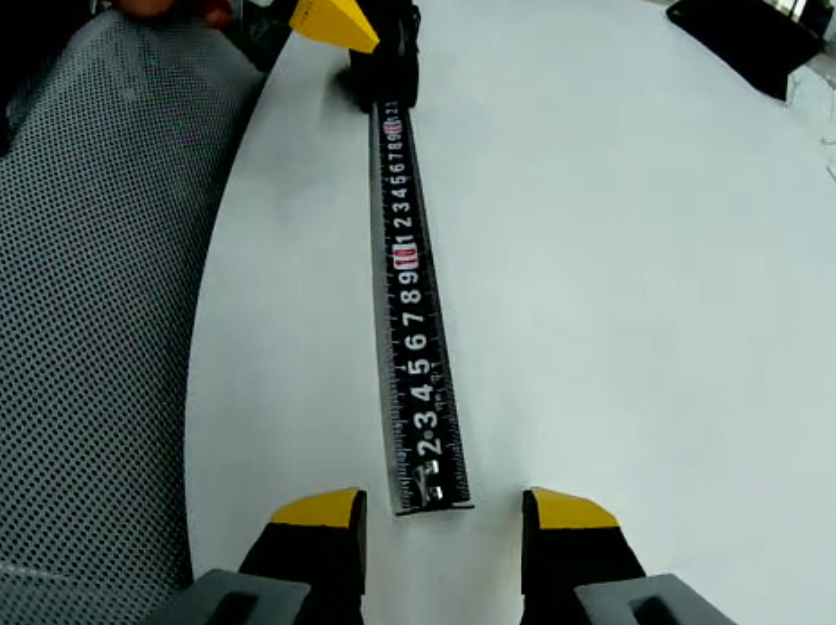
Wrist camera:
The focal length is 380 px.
> Camera-to-tape measure range in cm?
13.1 centimeters.
> Does the tape measure stretch wider than 5 centimeters? True or false?
False.
